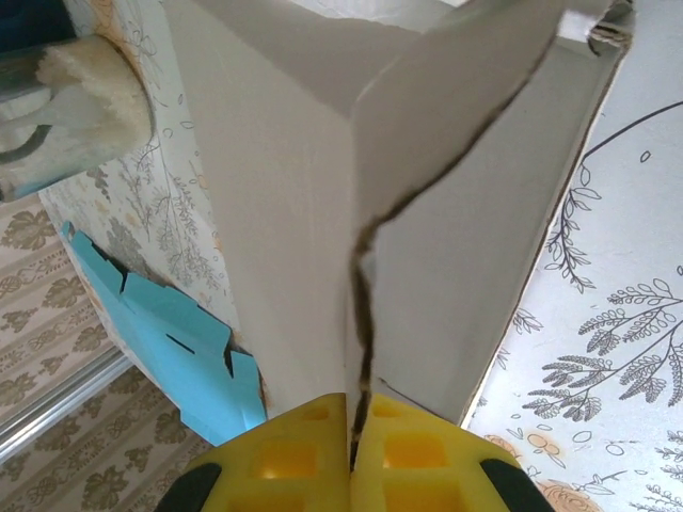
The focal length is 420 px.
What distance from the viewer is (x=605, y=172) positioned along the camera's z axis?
0.363 ft

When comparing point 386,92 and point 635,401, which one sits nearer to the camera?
point 386,92

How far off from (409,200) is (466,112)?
0.127 feet

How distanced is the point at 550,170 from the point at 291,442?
0.099 metres

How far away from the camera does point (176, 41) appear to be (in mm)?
188

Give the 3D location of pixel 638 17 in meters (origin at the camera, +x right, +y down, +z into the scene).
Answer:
(0.064, -0.052, 0.090)

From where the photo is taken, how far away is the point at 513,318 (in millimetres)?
157

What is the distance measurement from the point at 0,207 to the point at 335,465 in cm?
61.5

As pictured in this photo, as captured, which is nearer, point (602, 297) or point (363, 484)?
point (363, 484)

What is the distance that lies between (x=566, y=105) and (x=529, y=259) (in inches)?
2.03

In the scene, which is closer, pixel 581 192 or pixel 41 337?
pixel 581 192

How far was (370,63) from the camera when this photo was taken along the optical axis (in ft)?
0.412

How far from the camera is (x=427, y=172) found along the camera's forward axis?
0.132 meters

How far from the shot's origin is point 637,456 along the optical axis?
156 millimetres

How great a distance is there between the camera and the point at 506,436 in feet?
0.650

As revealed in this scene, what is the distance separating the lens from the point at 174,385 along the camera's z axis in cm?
50.0

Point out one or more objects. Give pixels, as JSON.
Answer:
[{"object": "paper box", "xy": [300, 214]}]

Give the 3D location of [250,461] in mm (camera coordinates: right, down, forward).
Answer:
(-15, 32, 65)
